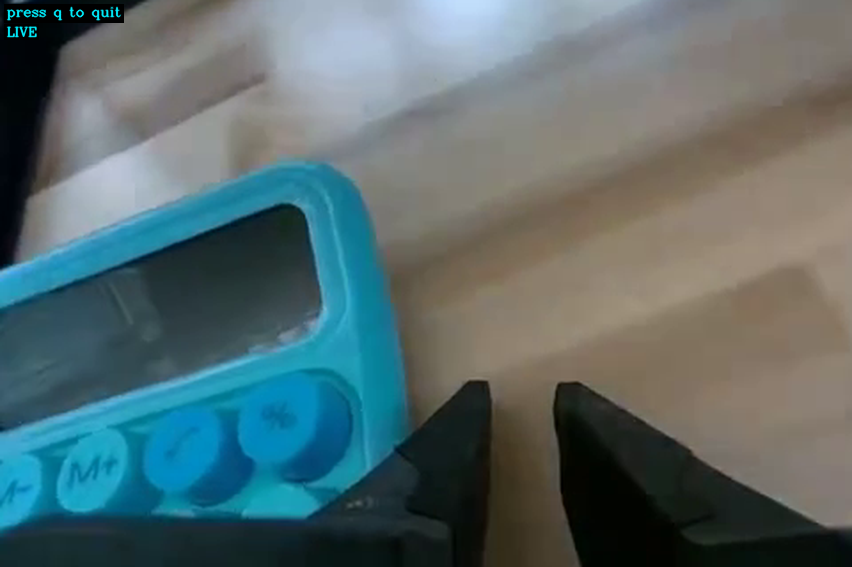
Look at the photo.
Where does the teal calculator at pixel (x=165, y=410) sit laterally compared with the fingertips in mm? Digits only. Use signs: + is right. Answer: -64
